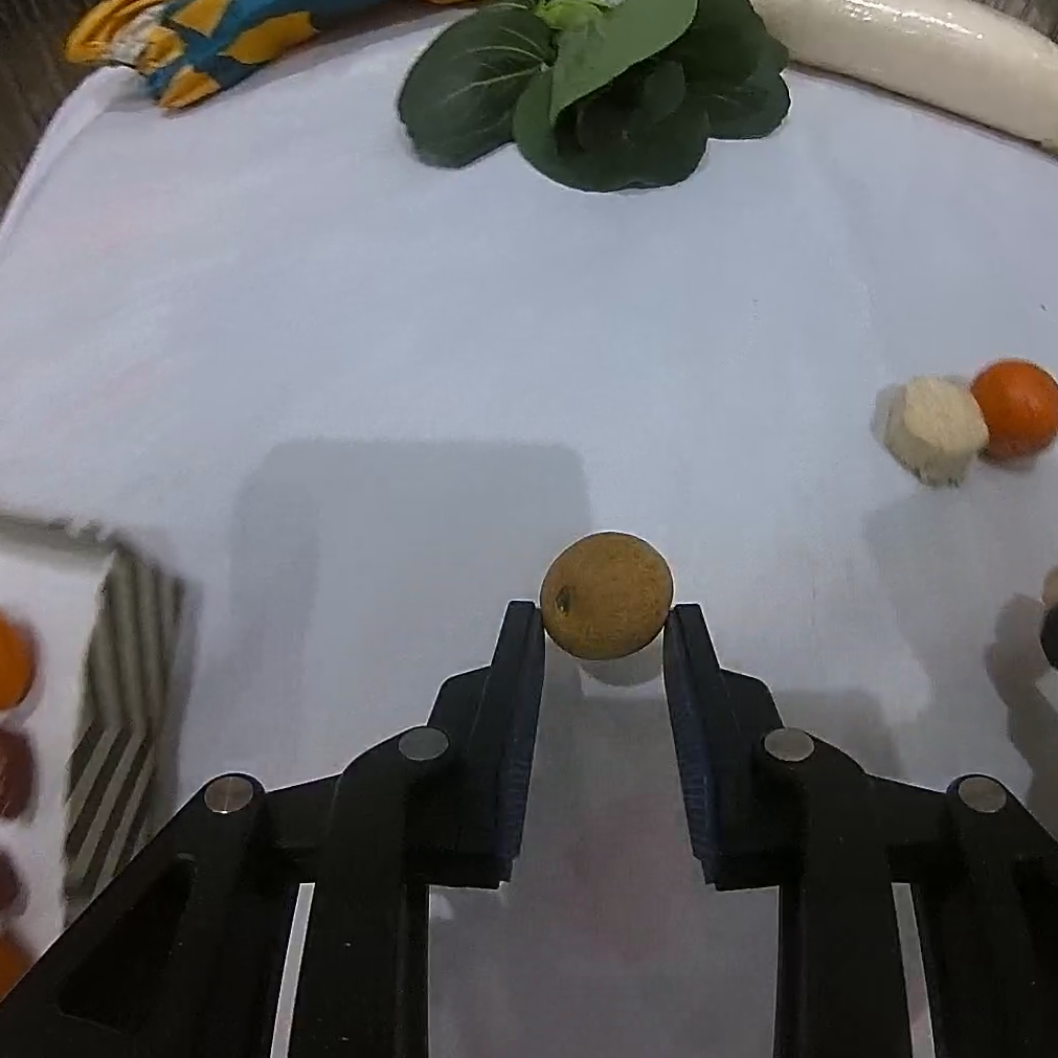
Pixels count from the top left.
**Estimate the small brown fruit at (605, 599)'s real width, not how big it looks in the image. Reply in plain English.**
About 2.4 cm, judging by the image.

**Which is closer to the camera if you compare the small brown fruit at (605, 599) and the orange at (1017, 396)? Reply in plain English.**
The small brown fruit is in front.

